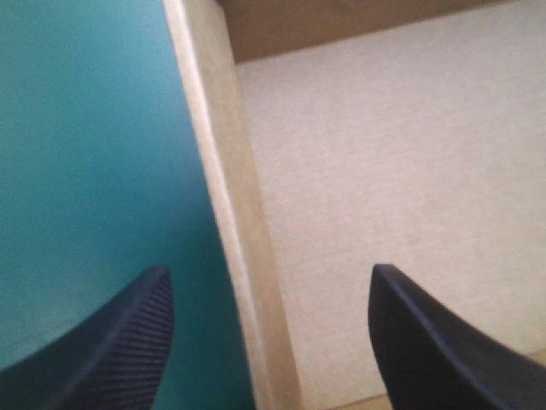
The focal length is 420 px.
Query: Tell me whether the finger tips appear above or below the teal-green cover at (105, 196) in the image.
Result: Below.
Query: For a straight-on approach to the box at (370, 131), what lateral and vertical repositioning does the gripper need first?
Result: Right: 4.5 cm, up: 2.6 cm.
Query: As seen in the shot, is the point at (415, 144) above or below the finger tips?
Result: Above.
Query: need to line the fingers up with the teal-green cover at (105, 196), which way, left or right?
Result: Left.
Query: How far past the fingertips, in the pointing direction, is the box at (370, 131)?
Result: Roughly 8.7 cm.
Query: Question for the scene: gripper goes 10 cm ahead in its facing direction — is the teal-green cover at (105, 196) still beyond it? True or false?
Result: False.
